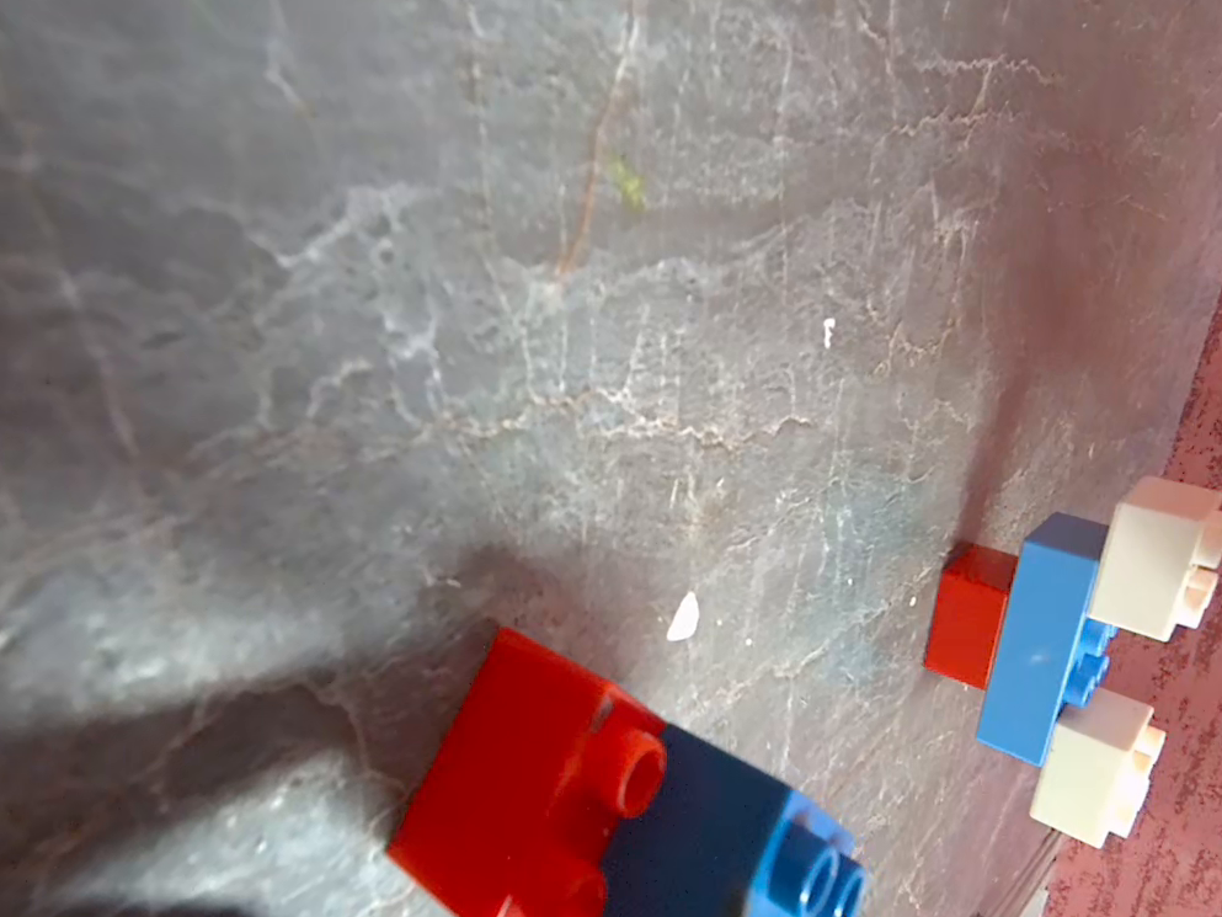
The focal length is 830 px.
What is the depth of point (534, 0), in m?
0.089
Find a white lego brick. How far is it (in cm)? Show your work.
Location: (1172, 526)
Edges: (1138, 631), (1185, 485)
Span in the image = √((1185 − 1138)² + (631 − 485)²) = 153 px
Real span ≈ 3.9 cm
Depth = focal length × real span / span in the image = 830 × 3.9 / 153 = 21.2 cm
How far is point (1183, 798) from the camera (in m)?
0.654
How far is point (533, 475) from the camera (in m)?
0.109
